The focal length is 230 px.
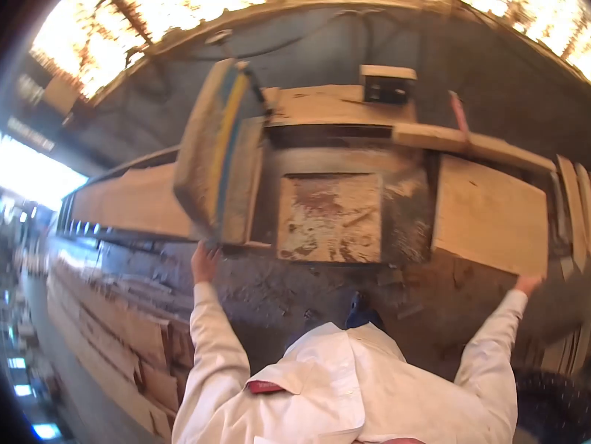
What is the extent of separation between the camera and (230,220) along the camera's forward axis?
0.57 m

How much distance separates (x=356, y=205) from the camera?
26.07 inches

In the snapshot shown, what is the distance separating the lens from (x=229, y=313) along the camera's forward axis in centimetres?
157.9

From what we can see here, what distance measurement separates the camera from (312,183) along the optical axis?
71.3cm

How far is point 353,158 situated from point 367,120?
0.572 feet

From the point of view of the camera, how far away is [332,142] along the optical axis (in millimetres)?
764

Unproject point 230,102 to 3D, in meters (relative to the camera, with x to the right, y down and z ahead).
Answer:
(-0.185, -0.324, 0.541)

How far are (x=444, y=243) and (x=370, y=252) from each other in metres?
0.22

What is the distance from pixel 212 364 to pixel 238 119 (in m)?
0.63

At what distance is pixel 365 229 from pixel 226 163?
1.423 feet

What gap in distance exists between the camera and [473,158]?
0.54 metres

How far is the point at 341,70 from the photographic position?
1166mm

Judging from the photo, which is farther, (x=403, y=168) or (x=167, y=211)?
(x=167, y=211)

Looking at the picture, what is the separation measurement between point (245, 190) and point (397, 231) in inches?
17.26

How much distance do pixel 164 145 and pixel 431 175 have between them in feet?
4.59

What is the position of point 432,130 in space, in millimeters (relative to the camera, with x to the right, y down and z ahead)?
(397, -279, 542)

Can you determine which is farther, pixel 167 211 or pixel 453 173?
pixel 167 211

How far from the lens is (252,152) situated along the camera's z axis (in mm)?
601

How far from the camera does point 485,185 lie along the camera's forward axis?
51.6 cm

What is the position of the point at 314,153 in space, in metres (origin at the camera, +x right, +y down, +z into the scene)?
(0.064, -0.242, 0.768)
